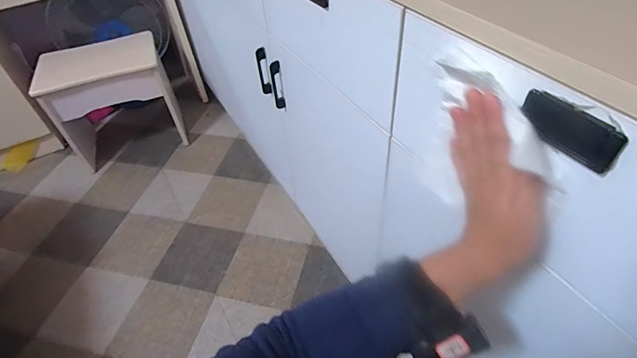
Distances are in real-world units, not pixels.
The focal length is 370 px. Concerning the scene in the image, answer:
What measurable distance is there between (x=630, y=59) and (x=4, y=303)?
1544 mm

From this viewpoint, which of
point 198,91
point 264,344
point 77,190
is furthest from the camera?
point 198,91

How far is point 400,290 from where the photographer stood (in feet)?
1.100

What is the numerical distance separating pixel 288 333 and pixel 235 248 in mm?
800

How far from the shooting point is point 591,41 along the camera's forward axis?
0.581m

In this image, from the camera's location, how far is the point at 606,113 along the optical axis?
0.252m

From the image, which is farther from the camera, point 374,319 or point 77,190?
point 77,190

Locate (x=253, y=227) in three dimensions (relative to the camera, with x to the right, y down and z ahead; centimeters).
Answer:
(-20.7, 15.3, 117.0)

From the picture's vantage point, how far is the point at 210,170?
133.7 cm

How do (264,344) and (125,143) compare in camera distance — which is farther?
(125,143)

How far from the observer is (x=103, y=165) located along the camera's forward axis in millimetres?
1372

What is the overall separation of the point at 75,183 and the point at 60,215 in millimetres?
164

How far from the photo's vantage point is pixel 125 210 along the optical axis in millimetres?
1243

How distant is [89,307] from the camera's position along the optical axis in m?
1.033

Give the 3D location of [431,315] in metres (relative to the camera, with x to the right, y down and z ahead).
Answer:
(0.102, 0.122, 0.332)

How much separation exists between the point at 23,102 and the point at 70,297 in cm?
78.9

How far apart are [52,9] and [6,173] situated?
63.2 centimetres

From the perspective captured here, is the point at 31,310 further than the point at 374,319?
Yes

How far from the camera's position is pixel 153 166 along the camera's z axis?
4.440 feet

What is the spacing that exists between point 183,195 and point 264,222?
1.012 ft

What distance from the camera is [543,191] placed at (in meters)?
0.302

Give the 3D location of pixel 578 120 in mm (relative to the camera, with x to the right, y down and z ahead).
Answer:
(189, -43, 269)

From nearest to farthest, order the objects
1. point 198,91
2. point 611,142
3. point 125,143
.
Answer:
point 611,142, point 125,143, point 198,91
